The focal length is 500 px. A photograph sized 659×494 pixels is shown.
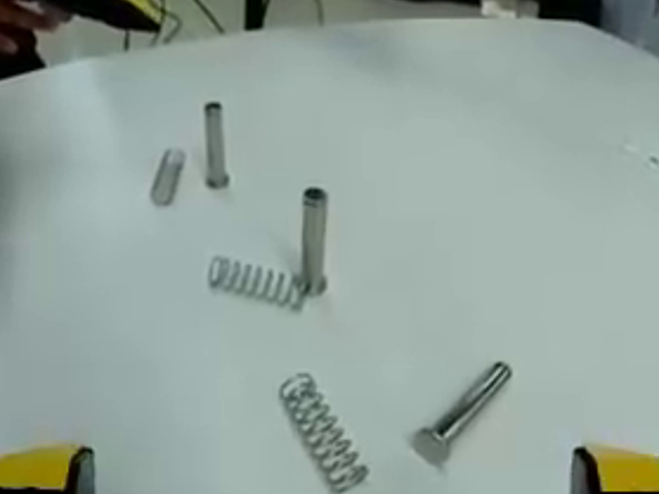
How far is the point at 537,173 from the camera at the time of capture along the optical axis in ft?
1.263

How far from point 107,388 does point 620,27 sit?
4479 mm

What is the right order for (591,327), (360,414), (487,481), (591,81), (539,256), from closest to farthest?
(487,481)
(360,414)
(591,327)
(539,256)
(591,81)

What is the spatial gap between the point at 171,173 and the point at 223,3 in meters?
3.479

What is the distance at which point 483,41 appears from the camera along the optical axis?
72.5cm

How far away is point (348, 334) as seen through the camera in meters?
0.239

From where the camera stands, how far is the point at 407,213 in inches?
12.76

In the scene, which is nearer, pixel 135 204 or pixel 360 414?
pixel 360 414

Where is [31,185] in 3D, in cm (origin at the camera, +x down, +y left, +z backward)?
(-4.5, 22.1, -32.3)

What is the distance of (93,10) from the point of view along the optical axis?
0.983 feet

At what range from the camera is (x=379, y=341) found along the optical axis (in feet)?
0.777

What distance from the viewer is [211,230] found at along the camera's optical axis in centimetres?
29.6

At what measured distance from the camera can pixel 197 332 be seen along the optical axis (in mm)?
233

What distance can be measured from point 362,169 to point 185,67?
0.292m

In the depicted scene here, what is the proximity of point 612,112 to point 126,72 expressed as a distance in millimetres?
591

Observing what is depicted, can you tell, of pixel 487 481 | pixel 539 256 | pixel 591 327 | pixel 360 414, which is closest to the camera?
pixel 487 481

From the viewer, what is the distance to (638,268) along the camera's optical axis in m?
0.294

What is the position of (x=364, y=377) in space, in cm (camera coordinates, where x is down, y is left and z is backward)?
(5.8, -1.6, -21.9)

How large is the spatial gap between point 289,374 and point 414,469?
69 mm

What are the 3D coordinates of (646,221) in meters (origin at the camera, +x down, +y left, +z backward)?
(-0.020, -0.254, -0.344)

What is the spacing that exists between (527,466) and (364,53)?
53.9cm

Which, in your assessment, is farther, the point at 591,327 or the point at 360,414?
the point at 591,327

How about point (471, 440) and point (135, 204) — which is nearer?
point (471, 440)
